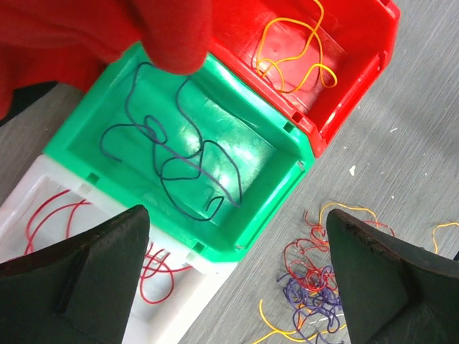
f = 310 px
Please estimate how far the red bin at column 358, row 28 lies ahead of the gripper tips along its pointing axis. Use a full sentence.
The gripper's remaining advance to be level with the red bin at column 358, row 28 is 187mm.
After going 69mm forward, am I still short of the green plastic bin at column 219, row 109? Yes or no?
yes
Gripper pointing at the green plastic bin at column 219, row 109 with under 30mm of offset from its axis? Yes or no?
no
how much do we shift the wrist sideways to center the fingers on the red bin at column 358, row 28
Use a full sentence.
To line the gripper up with the red bin at column 358, row 28, it needs to move 105mm right.
